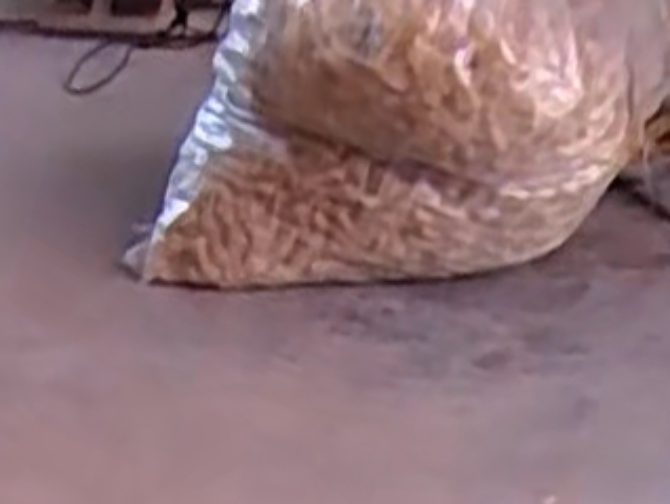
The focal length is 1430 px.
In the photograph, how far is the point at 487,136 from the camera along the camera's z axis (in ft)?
4.442

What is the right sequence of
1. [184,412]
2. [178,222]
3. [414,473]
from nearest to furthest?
[414,473]
[184,412]
[178,222]

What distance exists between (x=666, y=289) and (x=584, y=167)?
0.477 feet

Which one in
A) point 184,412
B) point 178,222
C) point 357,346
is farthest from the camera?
point 178,222

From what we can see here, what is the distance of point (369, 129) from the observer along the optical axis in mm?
1376

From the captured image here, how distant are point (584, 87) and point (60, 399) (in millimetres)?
575

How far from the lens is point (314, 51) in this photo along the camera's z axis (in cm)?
141.1

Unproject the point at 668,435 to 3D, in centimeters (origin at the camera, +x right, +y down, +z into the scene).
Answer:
(28.7, 15.7, 121.1)

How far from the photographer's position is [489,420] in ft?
4.095

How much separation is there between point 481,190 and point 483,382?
0.205 metres

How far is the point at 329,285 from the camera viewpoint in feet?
4.735

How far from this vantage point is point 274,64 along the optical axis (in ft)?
4.822

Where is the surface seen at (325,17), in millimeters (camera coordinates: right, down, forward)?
(-9, -228, 1407)

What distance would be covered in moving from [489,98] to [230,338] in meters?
0.339

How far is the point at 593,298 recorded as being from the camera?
4.578 ft

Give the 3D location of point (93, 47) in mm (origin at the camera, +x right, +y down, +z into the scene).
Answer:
(-390, -331, 2361)

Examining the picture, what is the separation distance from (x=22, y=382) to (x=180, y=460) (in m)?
0.260

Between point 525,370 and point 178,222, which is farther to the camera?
point 178,222

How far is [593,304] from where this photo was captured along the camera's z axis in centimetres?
137.8

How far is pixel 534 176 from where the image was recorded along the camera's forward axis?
4.559ft

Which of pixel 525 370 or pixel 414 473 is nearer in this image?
pixel 414 473

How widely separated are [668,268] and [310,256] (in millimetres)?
371

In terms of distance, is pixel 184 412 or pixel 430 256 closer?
pixel 184 412
